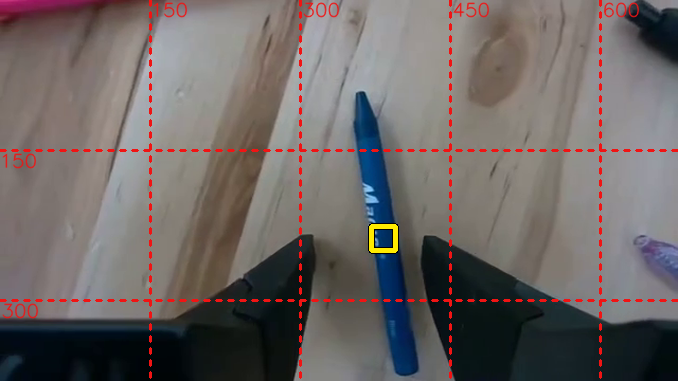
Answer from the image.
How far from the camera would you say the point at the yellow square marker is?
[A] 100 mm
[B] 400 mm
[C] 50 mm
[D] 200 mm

[A] 100 mm

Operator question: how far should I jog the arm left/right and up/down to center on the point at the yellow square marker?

Right: 2 mm, up: 9 mm.

